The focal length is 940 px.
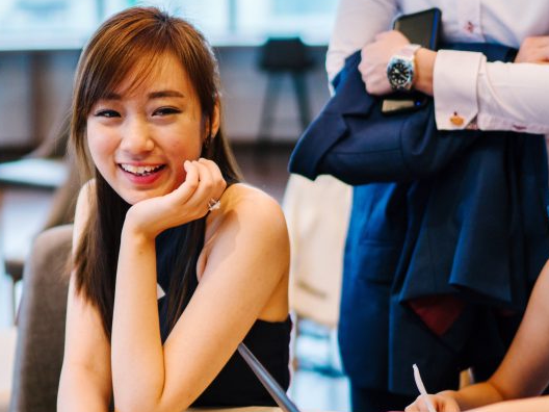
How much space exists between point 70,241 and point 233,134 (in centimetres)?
696

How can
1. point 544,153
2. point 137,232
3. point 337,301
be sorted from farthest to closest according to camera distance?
point 337,301
point 544,153
point 137,232

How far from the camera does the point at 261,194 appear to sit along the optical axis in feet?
5.95

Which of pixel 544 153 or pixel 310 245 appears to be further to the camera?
pixel 310 245

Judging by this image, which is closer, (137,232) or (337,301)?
(137,232)

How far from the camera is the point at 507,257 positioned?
195 centimetres

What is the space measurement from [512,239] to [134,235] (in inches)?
31.3

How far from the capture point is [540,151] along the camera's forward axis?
2.01 metres

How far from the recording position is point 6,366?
2.61m

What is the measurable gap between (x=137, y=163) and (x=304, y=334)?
8.28 ft

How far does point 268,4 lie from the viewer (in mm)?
9187

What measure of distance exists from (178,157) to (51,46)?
7.07 metres

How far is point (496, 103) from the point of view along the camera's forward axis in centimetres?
190

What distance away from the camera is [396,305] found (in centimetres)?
203

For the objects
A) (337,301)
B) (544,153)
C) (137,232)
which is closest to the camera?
(137,232)

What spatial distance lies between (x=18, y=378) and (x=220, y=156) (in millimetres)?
683

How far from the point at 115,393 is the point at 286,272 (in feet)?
1.41

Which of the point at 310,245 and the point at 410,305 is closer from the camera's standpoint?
the point at 410,305

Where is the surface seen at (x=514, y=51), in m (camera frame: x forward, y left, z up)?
(1.99, -0.49, 0.31)

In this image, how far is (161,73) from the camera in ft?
5.77

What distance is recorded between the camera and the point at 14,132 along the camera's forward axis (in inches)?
346

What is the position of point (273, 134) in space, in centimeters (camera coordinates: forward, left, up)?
(902, 1, 67)

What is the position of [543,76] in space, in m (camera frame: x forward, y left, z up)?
(1.86, -0.51, 0.24)
